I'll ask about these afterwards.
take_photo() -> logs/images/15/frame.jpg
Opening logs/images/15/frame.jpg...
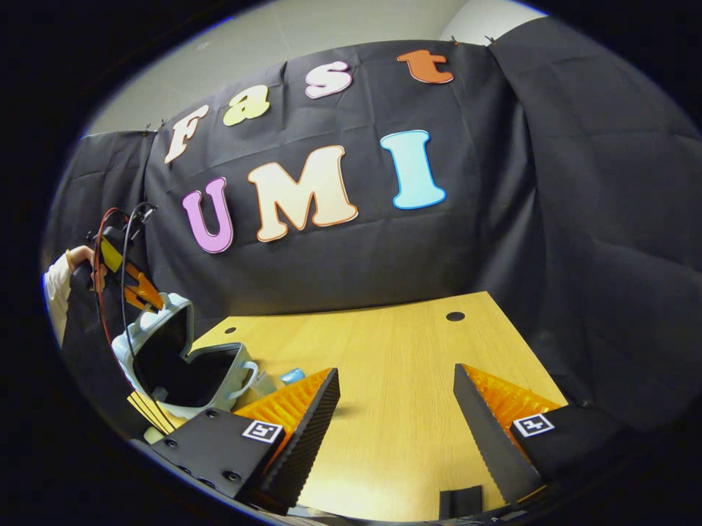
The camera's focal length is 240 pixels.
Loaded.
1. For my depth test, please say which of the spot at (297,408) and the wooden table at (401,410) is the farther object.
The wooden table at (401,410) is further away.
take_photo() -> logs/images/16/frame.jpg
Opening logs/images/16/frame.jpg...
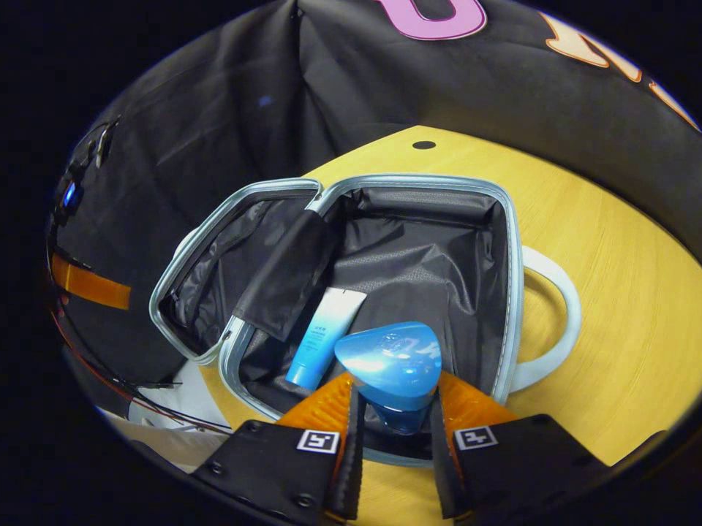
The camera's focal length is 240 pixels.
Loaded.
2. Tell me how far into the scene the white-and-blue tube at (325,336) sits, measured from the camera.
Roughly 8 in.
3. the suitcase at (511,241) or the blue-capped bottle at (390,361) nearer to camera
Going with the blue-capped bottle.
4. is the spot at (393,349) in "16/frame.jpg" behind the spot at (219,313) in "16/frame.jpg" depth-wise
no
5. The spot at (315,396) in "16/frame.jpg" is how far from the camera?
Maybe 4 in.
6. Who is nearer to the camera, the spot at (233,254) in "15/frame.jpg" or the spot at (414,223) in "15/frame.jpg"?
The spot at (414,223) in "15/frame.jpg" is the nearer one.
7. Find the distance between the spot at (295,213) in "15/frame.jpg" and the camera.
It's about 30 in away.
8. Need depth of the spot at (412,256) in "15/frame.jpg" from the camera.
I'd estimate 29 in.
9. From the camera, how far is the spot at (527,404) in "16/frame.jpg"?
Its depth is about 5 in.
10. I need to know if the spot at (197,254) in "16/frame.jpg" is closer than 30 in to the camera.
yes
